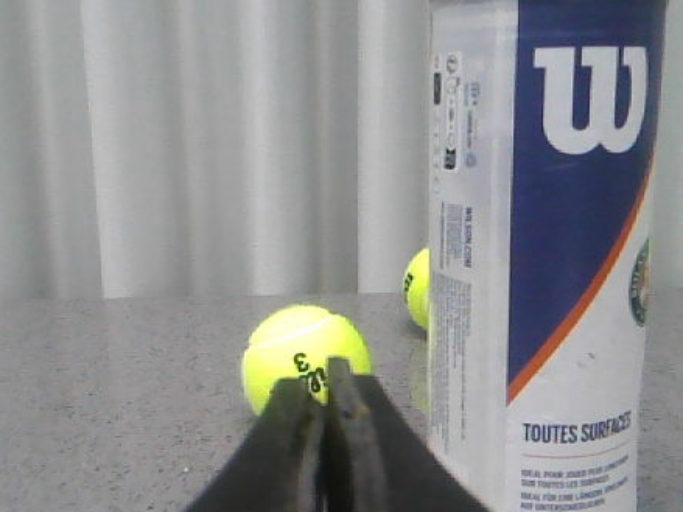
Could you tell me how far apart the tennis can at pixel 553,257 and point 493,120 really are (centimeters)?
Answer:
4.6
How much distance separates the camera from the tennis can at pixel 553,257 (centimeters)?
Answer:
23.9
From the camera's viewpoint, is point 605,504 closer in than point 403,87? Reply YES or NO.
Answer:
YES.
please estimate depth for point 493,120
Answer in centimeters.
Answer:
23.6
Which is nearer to the camera, would you say: point 582,478 or point 308,396?
Answer:
point 308,396
is point 571,319 behind point 148,108 depth-wise
Reply YES or NO.
Answer:
NO.
What's the length of the vector from point 571,319 to point 148,108 (centimeters)?
Answer:
47.6
